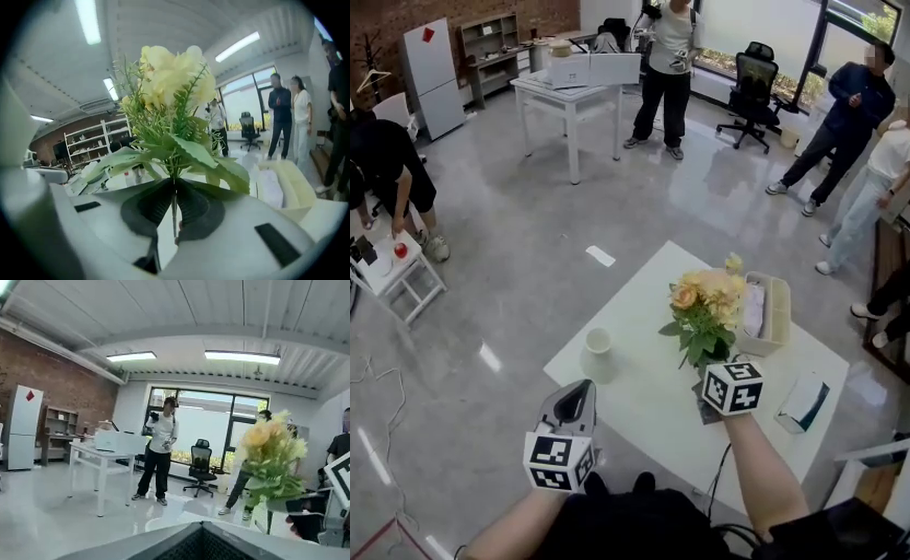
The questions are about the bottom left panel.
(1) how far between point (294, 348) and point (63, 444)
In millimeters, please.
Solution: approx 5090 mm
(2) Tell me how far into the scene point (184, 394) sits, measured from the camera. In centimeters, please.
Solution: Approximately 458.4 cm.
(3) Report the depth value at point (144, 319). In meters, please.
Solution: Maybe 2.421 m.
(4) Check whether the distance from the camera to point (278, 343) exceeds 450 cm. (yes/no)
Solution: no
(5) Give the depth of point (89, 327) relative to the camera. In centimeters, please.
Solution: Looks like 278.0 cm.
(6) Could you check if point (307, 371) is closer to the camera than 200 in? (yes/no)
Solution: yes
